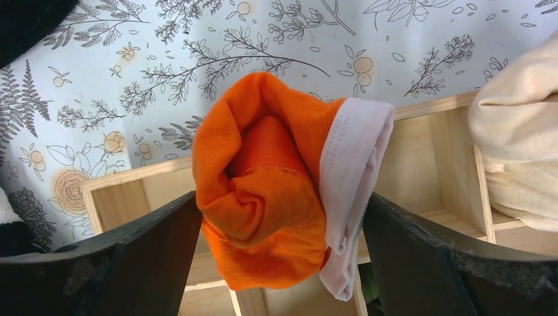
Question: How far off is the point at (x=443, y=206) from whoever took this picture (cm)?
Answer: 20.3 cm.

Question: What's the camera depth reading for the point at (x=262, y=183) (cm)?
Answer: I'd estimate 10.7 cm.

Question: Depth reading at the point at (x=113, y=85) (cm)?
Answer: That's 22.0 cm.

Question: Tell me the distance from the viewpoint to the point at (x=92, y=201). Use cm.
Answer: Approximately 17.4 cm.

